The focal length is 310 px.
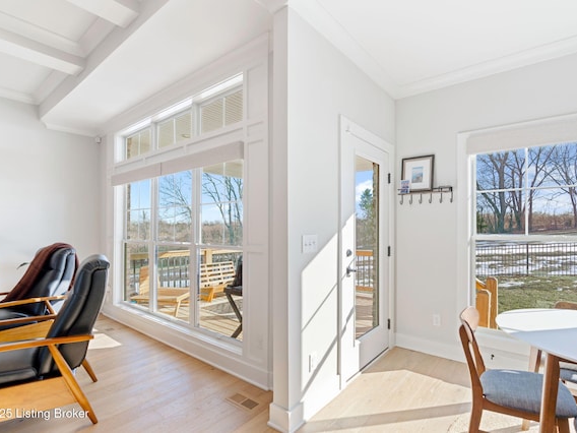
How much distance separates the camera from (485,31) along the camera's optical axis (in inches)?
86.0

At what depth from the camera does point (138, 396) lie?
7.47 feet

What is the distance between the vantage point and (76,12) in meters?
2.53

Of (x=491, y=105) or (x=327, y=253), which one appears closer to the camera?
(x=327, y=253)

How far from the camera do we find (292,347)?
6.18 feet

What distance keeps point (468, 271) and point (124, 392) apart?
3.03 m

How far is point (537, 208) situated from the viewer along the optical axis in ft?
8.24

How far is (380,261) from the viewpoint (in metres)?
2.92

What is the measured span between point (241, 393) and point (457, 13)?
3068mm

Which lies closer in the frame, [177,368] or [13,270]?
[177,368]

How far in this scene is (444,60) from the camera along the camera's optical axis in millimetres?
2576

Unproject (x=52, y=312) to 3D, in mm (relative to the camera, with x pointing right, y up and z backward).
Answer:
(-2042, -833, -2740)

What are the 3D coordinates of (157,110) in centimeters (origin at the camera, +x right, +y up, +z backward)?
(-147, 120, -354)

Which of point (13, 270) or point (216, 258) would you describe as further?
point (13, 270)

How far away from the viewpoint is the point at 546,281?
2.51 metres

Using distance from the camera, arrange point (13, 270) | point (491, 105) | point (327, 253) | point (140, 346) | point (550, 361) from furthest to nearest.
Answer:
point (13, 270) → point (140, 346) → point (491, 105) → point (327, 253) → point (550, 361)

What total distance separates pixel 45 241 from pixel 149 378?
114 inches

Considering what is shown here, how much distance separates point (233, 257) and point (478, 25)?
266 cm

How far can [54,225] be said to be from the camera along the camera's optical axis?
170 inches

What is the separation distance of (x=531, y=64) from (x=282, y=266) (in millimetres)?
2642

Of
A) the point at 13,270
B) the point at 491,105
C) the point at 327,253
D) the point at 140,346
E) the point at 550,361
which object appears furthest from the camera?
the point at 13,270

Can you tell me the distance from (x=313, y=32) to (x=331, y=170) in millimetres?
949

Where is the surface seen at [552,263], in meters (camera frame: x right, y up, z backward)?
(2.20, -0.39, -2.47)
